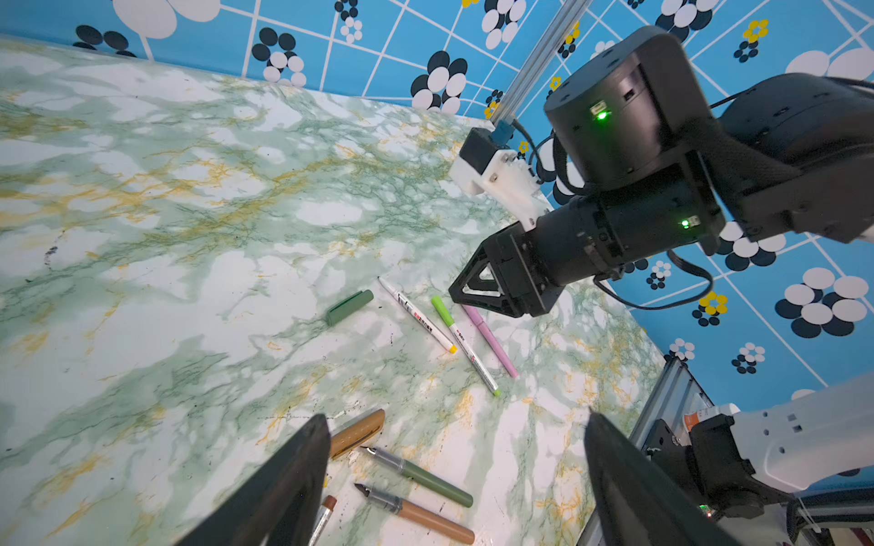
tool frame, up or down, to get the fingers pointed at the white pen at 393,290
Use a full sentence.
To aim directly at the white pen at 393,290, the end effector must shift, in its own frame, down.
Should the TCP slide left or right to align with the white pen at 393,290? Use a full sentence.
To center on the white pen at 393,290, the arm must translate left.
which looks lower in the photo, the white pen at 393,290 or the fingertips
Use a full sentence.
In the photo, the fingertips appear lower than the white pen at 393,290.
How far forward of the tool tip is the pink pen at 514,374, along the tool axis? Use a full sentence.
The approach-axis offset between the TCP and the pink pen at 514,374 is 24 centimeters.
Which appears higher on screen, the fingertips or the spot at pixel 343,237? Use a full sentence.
The spot at pixel 343,237 is higher in the shot.
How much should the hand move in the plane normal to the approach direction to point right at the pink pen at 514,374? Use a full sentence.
To center the pink pen at 514,374 on the tool axis, the gripper moves 8 centimeters right and 23 centimeters down.
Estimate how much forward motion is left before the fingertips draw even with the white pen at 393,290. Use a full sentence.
The fingertips would draw level with the white pen at 393,290 after a forward move of 26 centimeters.
